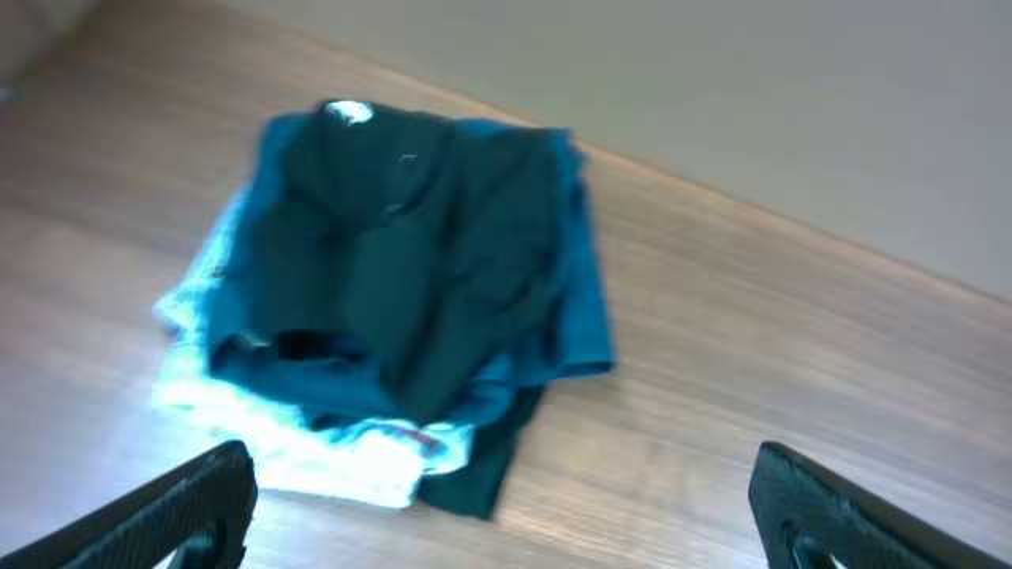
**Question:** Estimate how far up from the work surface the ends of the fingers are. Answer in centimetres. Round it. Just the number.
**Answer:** 32

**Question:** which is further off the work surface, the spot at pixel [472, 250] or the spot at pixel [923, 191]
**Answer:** spot at pixel [472, 250]

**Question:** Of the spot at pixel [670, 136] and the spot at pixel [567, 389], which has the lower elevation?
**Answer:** spot at pixel [567, 389]

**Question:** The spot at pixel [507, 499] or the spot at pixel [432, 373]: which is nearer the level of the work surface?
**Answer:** spot at pixel [507, 499]

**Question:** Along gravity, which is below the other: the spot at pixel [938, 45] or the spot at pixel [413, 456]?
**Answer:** spot at pixel [413, 456]

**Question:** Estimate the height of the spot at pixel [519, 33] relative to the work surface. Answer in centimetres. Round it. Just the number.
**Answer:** 10

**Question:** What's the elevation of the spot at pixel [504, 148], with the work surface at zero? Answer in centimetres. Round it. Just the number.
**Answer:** 13

